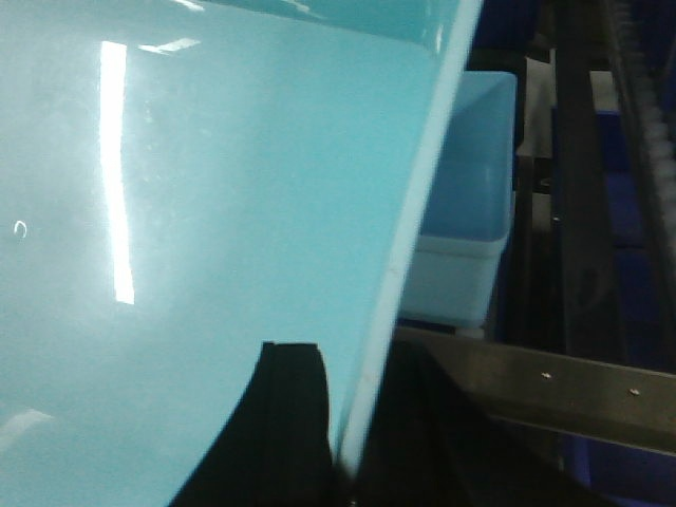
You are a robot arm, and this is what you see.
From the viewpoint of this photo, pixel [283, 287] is 7.9 inches away.
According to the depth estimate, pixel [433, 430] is 3.2 inches from the camera.
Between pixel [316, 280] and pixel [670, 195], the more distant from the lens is pixel [670, 195].
